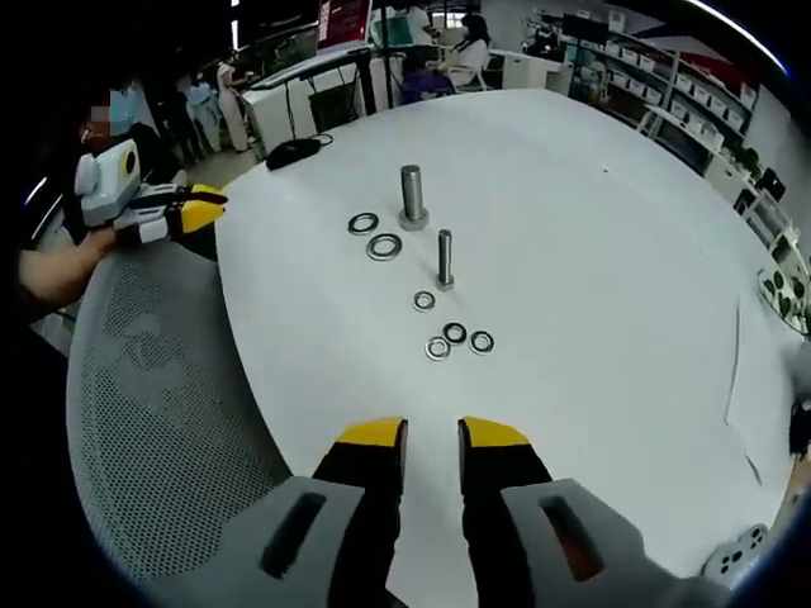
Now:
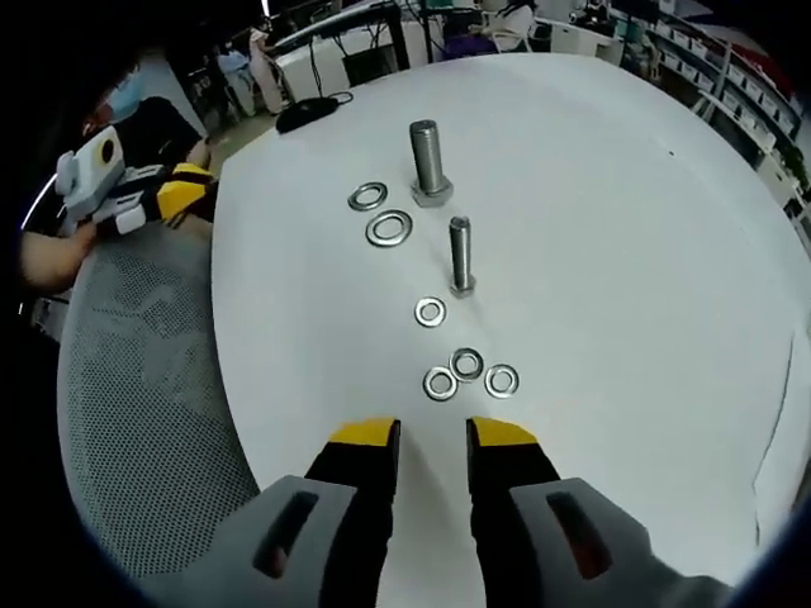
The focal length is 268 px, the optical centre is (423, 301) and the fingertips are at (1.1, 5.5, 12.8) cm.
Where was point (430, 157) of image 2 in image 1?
[414, 193]
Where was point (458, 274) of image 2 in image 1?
[442, 272]
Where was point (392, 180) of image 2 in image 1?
[381, 211]
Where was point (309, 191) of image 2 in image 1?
[310, 220]
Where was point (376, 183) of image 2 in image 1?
[369, 213]
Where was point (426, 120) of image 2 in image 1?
[411, 165]
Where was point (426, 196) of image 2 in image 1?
[410, 222]
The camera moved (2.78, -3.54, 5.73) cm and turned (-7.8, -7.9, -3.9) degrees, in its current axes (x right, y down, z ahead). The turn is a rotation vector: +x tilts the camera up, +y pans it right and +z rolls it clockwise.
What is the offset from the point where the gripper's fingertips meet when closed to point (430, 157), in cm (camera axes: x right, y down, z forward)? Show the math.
In image 1: (414, 193)
Lens distortion: small
Without the rotation = (414, 193) rotated by (7.8, 7.9, 3.9) degrees = (461, 148)
Disparity in x = 461 - 430 = 31 px
Pixels from centre = 461 - 423 = 38 px
Depth = (focal length * move right - pixels from centre * move ahead) / disparity = (268 * 2.78 - 38 * 5.73) / 31 = (745.04 - 217.74) / 31 = 527.3 / 31 = 17.0 cm
Right of the camera: about 0.5 cm
Down from the camera: about -10.2 cm
Offset = (right, down, depth) - fingertips = (0.5, -10.2, 17.0) - (1.1, 5.5, 12.8) = (-0.6, -15.7, 4.2) cm
Between the fingers? no
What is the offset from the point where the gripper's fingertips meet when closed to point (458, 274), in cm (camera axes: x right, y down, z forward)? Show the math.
In image 1: (442, 272)
Lens distortion: small
Without the rotation = (442, 272) rotated by (7.8, 7.9, 3.9) degrees = (484, 236)
Disparity in y = 236 - 274 = -38 px
Pixels from centre = 236 - 301 = -65 px
Depth = (focal length * move down - pixels from centre * move ahead) / disparity = (268 * (-3.54) - (-65) * 5.73) / (-38) = (-948.72 - (-372.45)) / (-38) = -576.27 / (-38) = 15.2 cm
Right of the camera = (x - centre x) * depth / focal length = (458 - 423) * 15.2 / 268 = 2.0 cm
Down from the camera = (y - centre y) * depth / focal length = (274 - 301) * 15.2 / 268 = -1.5 cm
Offset = (right, down, depth) - fingertips = (2.0, -1.5, 15.2) - (1.1, 5.5, 12.8) = (0.9, -7.0, 2.4) cm
Between the fingers? no
